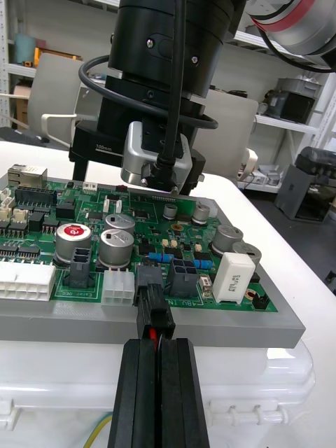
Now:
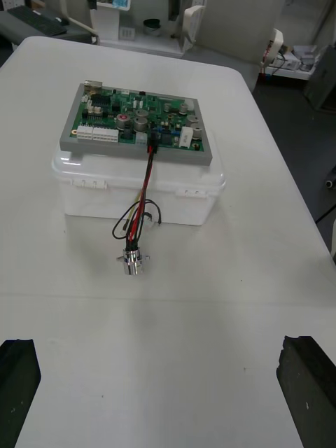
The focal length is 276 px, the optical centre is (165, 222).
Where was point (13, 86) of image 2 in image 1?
out of view
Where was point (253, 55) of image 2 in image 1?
[229, 170]
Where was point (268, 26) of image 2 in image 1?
[240, 147]
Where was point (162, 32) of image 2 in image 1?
hidden
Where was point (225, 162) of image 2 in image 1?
hidden
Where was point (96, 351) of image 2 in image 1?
out of view
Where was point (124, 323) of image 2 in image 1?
out of view
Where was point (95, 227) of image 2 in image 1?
out of view
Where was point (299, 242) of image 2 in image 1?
out of view
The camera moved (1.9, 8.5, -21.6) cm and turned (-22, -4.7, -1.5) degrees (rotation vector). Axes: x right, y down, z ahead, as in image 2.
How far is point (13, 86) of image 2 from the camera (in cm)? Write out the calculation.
Same point in image 1: out of view, so can't triangulate
Estimated depth ≈ 66.2 cm
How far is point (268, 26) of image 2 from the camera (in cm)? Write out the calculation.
Same point in image 1: (240, 147)
Lens distortion: too large to triangulate
Estimated depth ≈ 159.9 cm
